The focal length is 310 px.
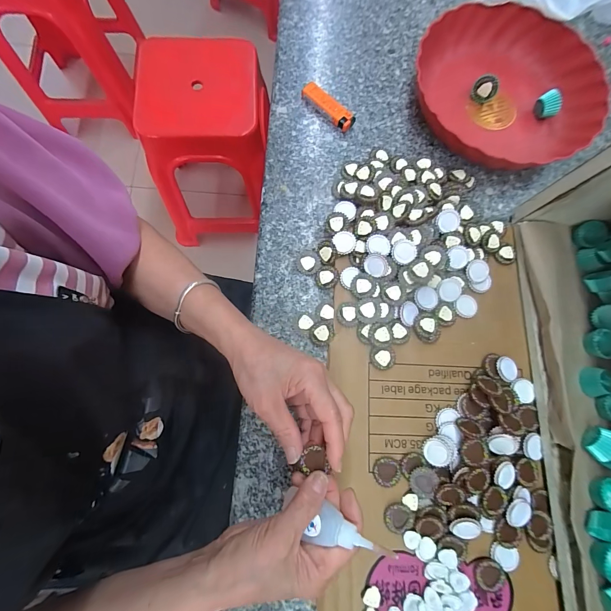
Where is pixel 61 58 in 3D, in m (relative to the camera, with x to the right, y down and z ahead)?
(-0.986, -0.998, 1.264)

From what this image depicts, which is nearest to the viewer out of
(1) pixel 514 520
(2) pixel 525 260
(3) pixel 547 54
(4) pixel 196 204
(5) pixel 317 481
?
(5) pixel 317 481

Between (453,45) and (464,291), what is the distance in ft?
1.138

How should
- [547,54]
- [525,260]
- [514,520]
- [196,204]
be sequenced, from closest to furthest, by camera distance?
[514,520]
[525,260]
[547,54]
[196,204]

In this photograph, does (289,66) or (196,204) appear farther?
(196,204)

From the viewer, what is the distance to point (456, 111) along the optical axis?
0.426m

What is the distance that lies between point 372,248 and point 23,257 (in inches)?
11.68

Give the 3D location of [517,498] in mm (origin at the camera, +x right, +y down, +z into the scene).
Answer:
(212, 193, 313)

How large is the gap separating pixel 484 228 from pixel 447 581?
0.373 m

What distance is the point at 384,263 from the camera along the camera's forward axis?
347mm

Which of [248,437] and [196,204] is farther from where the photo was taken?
[196,204]

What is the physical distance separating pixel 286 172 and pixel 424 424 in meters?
0.343

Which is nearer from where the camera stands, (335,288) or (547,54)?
(335,288)

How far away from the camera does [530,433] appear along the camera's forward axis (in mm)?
338

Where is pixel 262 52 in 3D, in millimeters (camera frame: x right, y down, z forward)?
(-198, -1151, 1423)

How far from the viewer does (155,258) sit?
0.307 metres

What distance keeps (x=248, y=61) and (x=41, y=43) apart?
3.566 ft

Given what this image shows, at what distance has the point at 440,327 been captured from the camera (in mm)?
355

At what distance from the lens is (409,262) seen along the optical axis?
1.151 ft

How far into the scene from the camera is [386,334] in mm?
344

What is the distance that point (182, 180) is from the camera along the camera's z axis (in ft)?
3.866

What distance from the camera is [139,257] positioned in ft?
0.973

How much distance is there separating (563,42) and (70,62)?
1.706 metres
